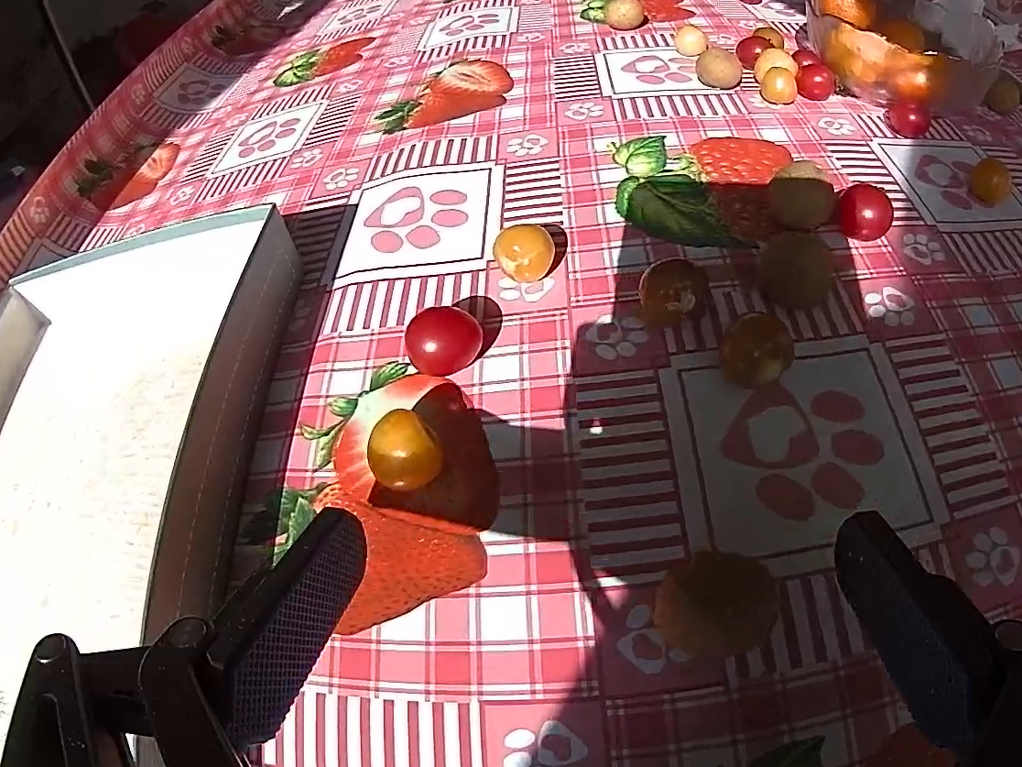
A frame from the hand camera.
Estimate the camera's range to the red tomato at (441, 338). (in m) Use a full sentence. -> The red tomato at (441, 338) appears at a camera distance of 0.163 m.
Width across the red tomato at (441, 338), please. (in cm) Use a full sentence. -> In reality, the red tomato at (441, 338) is 2.4 cm wide.
